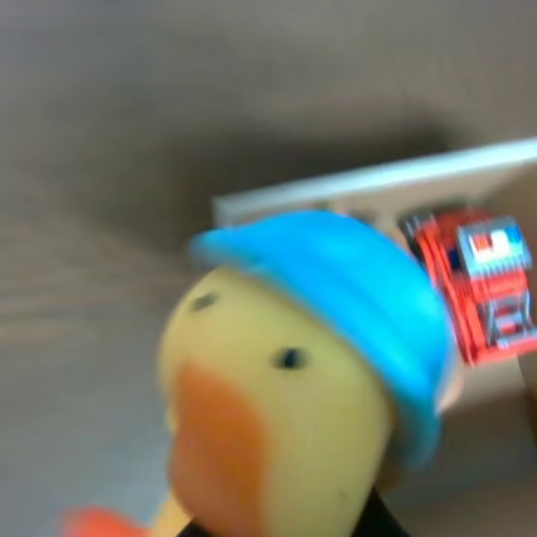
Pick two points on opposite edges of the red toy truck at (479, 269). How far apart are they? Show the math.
Physical span ≈ 9.2 cm
Endpoints: (452, 211), (519, 354)
Span in pixels = sqrt((519 - 452)^2 + (354 - 211)^2) = 158 px
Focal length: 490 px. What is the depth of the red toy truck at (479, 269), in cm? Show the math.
Distance = focal length * physical span / span in pixels = 490 * 9.2 / 158 = 28.5 cm
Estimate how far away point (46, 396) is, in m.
0.293
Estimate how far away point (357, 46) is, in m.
0.369
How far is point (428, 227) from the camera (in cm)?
29.4
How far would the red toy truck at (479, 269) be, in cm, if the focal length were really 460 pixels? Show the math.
Distance = focal length * physical span / span in pixels = 460 * 9.2 / 158 = 26.8 cm
